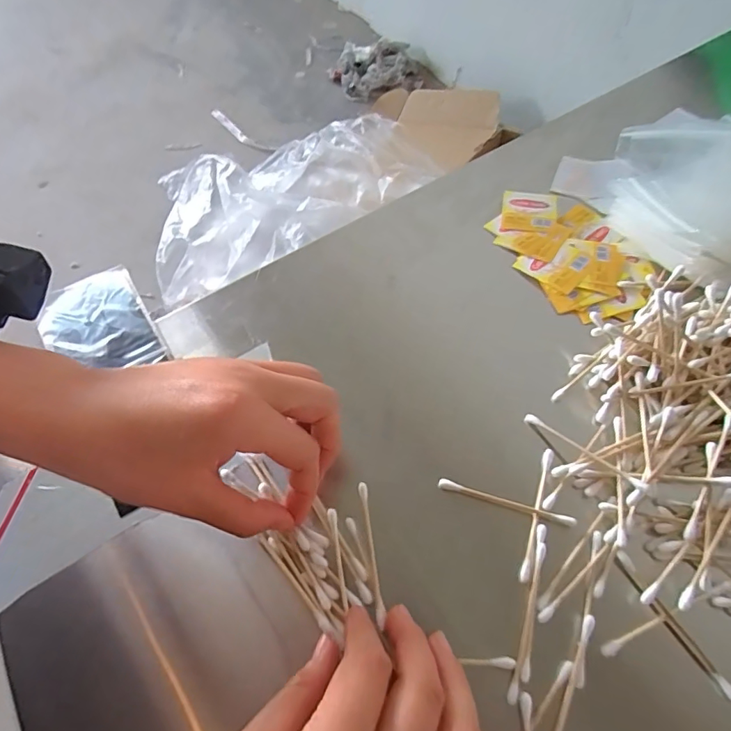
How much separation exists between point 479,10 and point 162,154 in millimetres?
733

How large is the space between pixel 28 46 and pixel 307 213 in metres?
1.201

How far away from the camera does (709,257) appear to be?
0.298 meters

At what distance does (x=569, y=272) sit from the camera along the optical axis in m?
0.329

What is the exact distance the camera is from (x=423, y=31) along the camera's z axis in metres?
1.182

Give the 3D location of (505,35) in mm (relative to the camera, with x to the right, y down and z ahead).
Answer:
(302, -716, 1064)

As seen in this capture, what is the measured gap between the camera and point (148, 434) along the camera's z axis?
0.665ft

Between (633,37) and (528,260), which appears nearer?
(528,260)

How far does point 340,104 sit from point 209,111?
1.001ft

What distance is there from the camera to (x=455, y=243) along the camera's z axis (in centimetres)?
35.2

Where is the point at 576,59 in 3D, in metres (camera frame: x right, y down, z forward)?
(0.434, -0.628, 1.008)

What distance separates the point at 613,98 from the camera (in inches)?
17.05

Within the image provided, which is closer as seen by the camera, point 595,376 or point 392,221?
point 595,376

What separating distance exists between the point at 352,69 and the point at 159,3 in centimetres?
61.5

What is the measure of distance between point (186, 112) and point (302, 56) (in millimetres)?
304

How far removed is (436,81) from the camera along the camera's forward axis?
107.6 centimetres

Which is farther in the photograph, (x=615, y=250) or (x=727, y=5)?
(x=727, y=5)

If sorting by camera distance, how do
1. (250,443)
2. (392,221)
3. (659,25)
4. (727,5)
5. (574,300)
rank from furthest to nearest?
(659,25) > (727,5) > (392,221) > (574,300) > (250,443)

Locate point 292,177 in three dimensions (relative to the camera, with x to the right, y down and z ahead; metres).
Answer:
(-0.113, -0.288, 0.754)

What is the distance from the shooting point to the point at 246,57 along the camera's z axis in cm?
118.6

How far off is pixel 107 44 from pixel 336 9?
600mm

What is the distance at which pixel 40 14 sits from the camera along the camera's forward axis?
52.60 inches

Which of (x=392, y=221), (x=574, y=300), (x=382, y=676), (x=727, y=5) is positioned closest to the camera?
(x=382, y=676)
